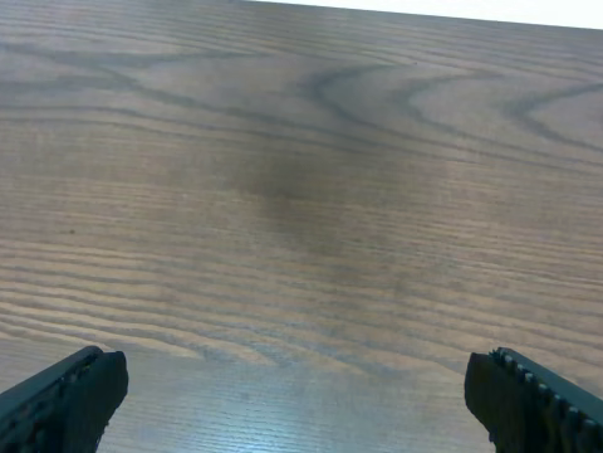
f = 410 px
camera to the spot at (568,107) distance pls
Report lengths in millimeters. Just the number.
388
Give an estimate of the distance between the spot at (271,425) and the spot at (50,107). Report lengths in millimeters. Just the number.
353
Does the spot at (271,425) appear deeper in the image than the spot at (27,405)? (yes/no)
Yes.
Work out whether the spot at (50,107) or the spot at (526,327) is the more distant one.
spot at (50,107)
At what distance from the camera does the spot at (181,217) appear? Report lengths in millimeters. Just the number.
359
